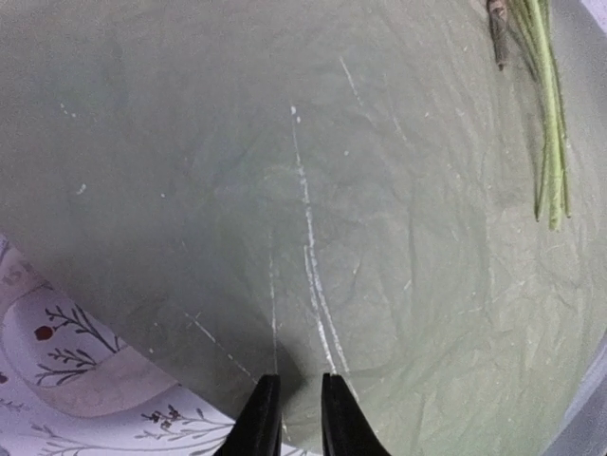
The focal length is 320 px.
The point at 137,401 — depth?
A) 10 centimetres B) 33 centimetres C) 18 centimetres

A

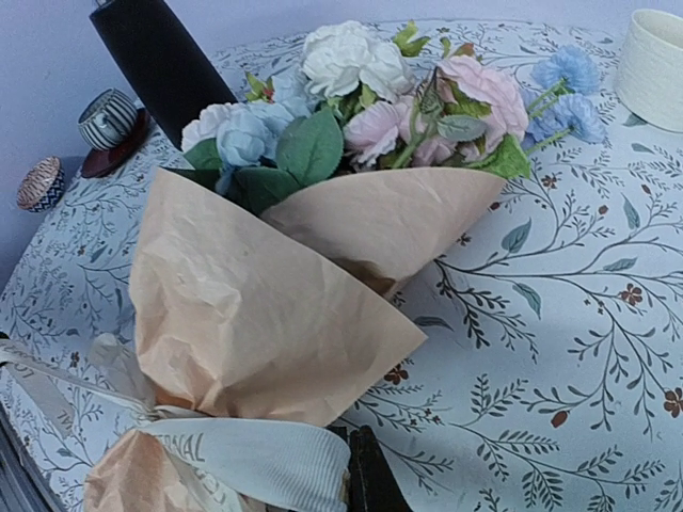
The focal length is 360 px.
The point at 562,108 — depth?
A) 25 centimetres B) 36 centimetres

A

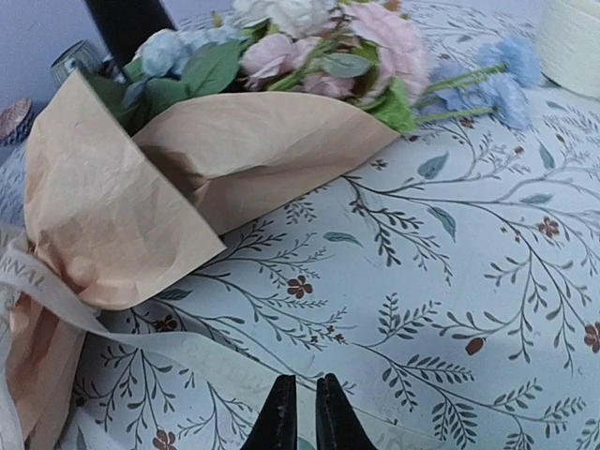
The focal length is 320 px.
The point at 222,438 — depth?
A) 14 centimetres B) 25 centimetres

A

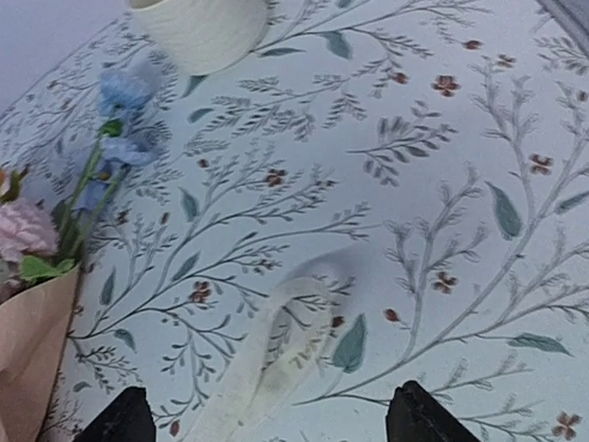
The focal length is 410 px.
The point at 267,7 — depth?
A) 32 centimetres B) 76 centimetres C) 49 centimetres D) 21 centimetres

A

